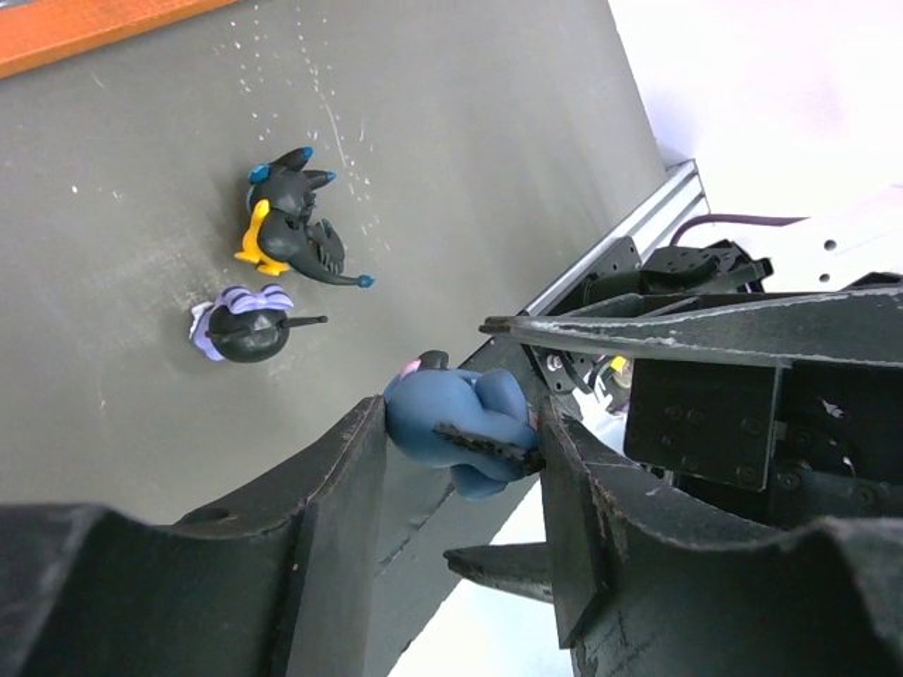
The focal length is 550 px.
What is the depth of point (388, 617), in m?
0.333
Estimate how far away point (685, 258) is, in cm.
40.4
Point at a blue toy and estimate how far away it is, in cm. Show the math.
Pixel: (466, 422)
Edge pixels: (406, 453), (520, 389)
Size in pixels = √((520 - 406)² + (453 - 389)²) = 131 px
Real size ≈ 3.4 cm
Distance = focal length × real size / size in pixels = 550 × 3.4 / 131 = 14.3 cm
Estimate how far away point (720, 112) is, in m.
0.639
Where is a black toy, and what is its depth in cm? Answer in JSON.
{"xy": [280, 240], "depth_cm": 27.2}
